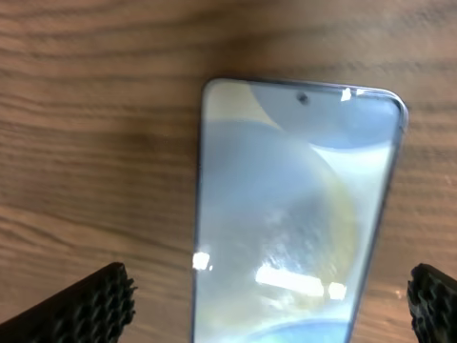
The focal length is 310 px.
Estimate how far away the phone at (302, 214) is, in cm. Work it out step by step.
True size ≈ 8.2 cm
Edges: (197, 209), (379, 219)
Size in pixels = √((379 − 197)² + (219 − 209)²) = 182 px
Distance from the camera = focal length × true size ÷ size in pixels = 310 × 8.2 ÷ 182 = 14.0 cm
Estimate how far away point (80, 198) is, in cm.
14.3
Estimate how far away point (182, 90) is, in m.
0.126
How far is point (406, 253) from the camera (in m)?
0.142
